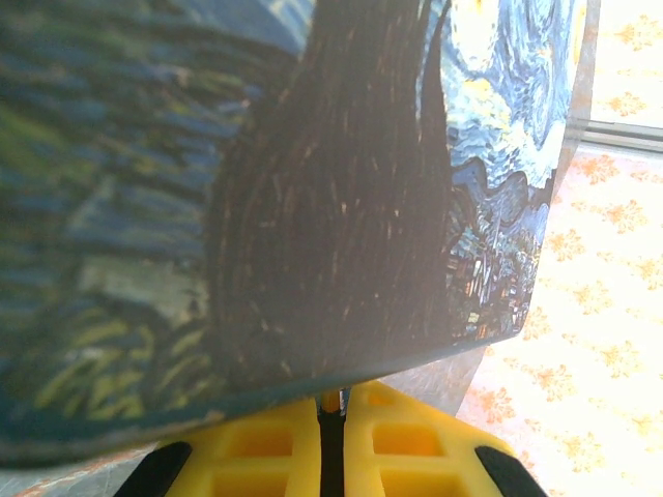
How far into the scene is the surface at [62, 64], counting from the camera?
Approx. 35 mm.
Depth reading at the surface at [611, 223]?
Approx. 645 mm.
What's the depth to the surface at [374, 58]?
Approx. 60 mm.
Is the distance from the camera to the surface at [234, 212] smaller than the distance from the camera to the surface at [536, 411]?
Yep.
